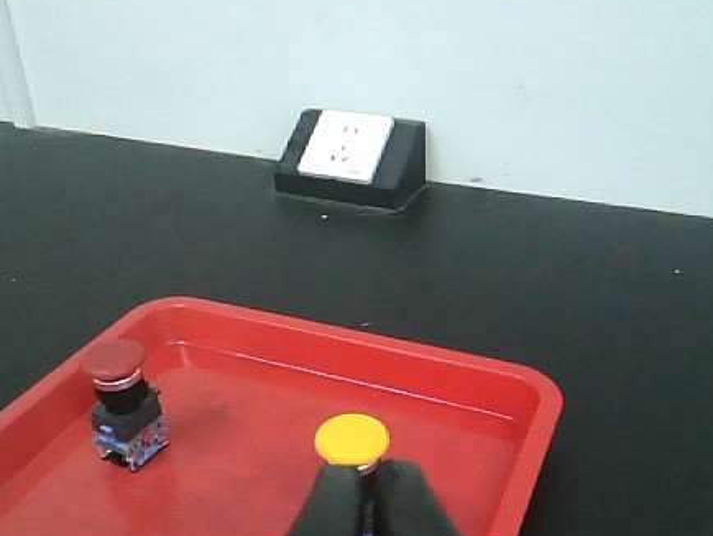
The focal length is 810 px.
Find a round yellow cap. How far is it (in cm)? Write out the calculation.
Location: (352, 438)
Endpoints: (314, 439), (388, 439)
Span in pixels = 388 - 314 = 74 px
Actual span: about 3.8 cm
Depth = focal length * actual span / span in pixels = 810 * 3.8 / 74 = 41.6 cm
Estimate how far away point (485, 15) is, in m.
0.804
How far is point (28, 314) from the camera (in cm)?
68.9
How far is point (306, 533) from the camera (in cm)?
9.4
